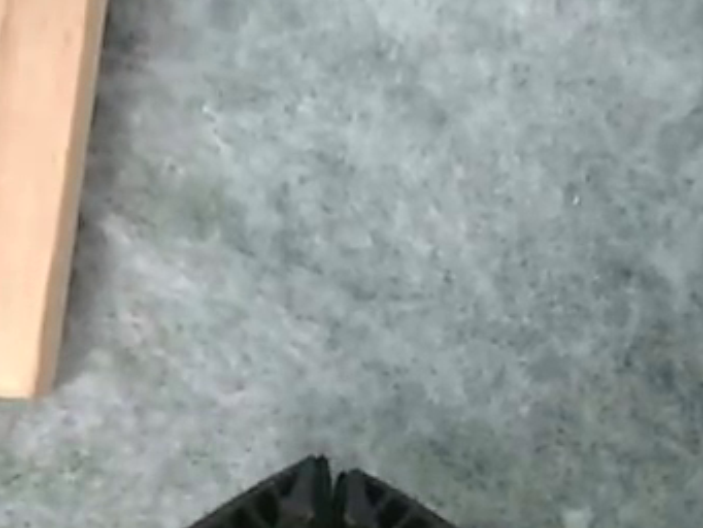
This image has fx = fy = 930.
Query: Work out how far the surface at [570, 403] is from the camera's viewpoint.
Result: ~13.4 centimeters.
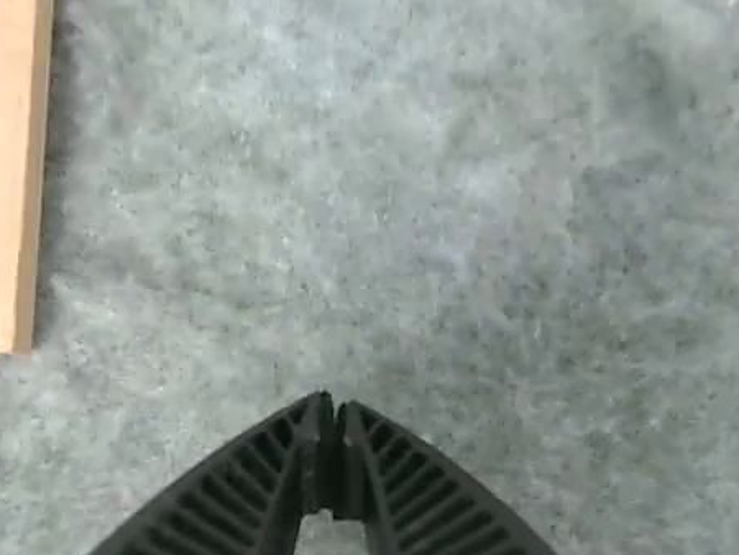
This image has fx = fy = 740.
Query: Work out how far the surface at [125, 532] is from the camera's viewpoint.
Result: ~9.0 centimeters.
